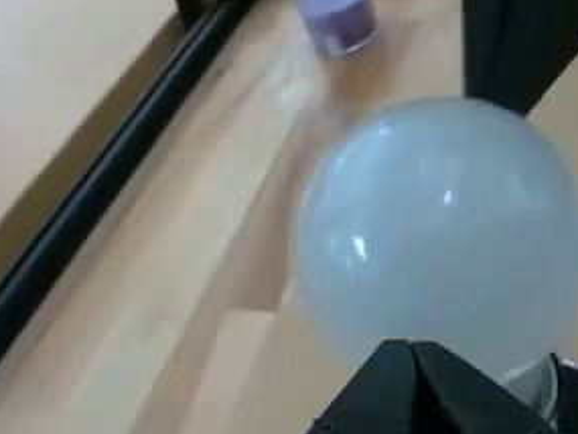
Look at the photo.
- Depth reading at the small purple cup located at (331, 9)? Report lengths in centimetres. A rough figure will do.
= 44
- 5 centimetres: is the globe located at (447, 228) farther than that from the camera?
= yes
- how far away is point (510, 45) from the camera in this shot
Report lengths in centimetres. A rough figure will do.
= 14
